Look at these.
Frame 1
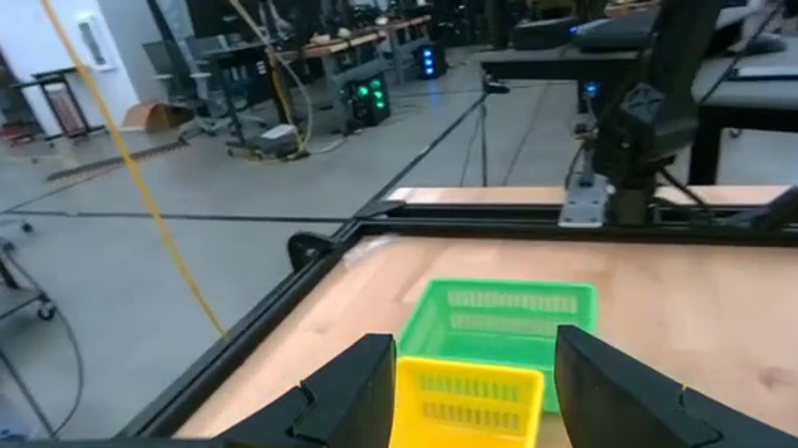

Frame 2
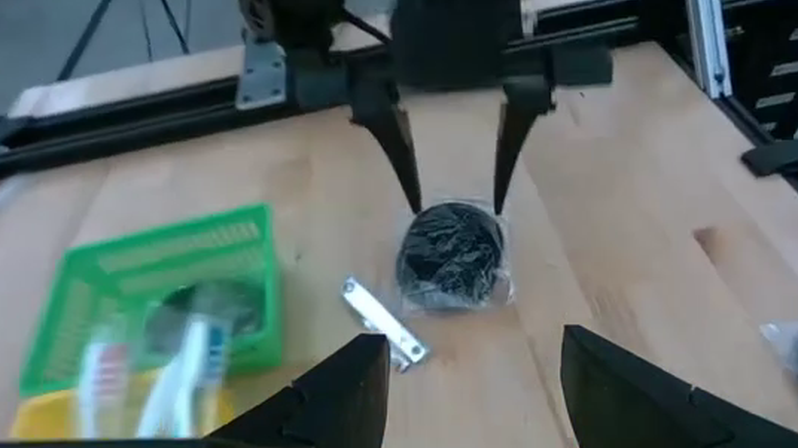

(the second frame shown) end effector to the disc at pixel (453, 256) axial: 235 millimeters.
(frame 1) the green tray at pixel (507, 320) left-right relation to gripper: Right.
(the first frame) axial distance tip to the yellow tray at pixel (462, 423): 206 millimeters.
